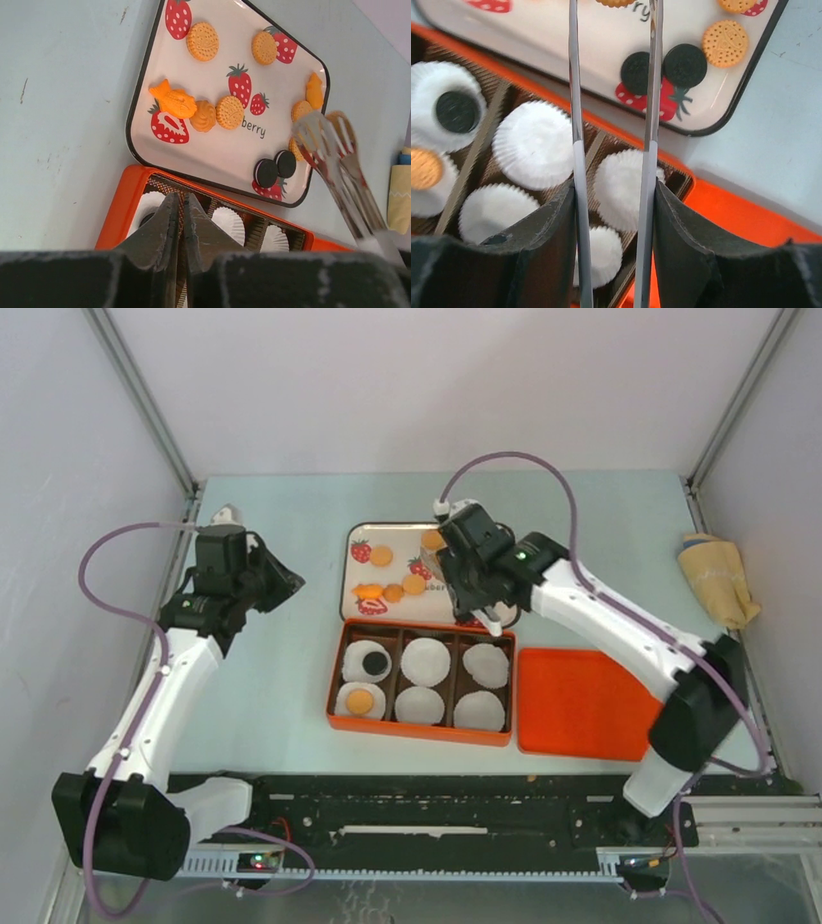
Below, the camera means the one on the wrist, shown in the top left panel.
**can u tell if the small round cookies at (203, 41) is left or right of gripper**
I'd say right.

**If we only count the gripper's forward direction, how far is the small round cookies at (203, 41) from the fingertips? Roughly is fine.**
28 centimetres in the pointing direction.

